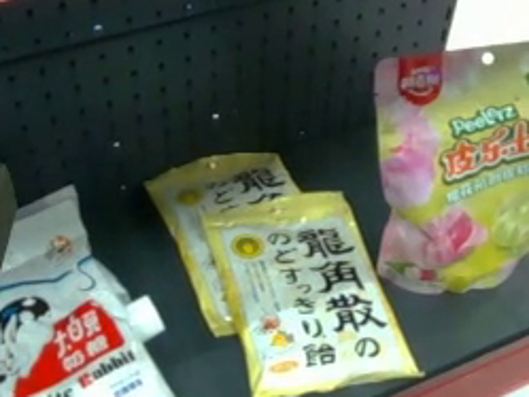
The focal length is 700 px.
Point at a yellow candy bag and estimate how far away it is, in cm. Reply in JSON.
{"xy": [323, 340], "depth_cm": 53.3}
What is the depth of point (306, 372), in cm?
51.8
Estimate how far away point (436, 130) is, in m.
0.51
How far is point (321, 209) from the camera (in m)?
0.63
